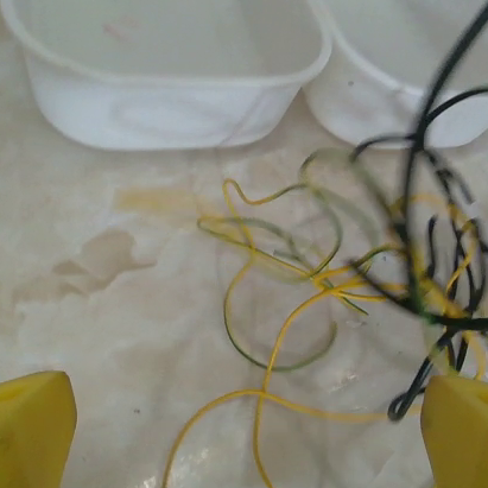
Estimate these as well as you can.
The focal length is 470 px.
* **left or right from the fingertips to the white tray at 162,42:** Left.
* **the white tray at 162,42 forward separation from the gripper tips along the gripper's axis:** 259 mm.
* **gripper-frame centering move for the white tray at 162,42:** Left 57 mm / up 47 mm.
